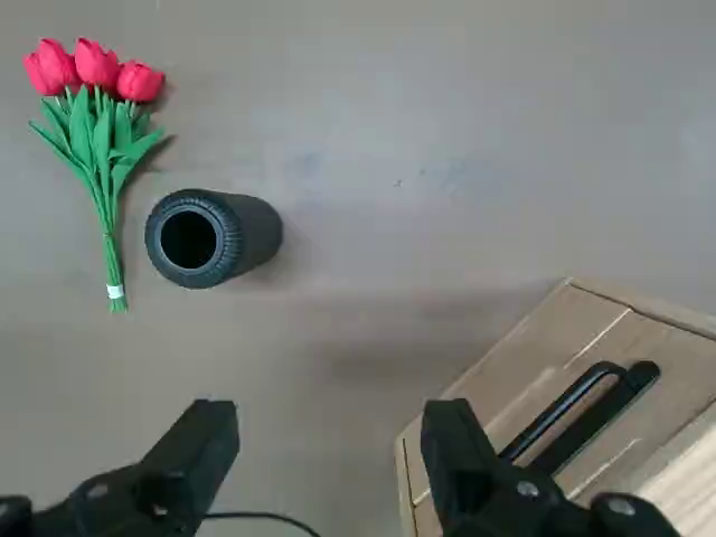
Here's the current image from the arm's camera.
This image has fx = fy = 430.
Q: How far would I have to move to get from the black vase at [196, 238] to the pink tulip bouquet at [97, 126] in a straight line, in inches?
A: The distance is about 7.8 inches.
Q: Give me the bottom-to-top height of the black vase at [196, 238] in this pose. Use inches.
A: It stands 7.9 inches high.
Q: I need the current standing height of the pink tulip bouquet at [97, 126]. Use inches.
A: It's 3.8 inches tall.
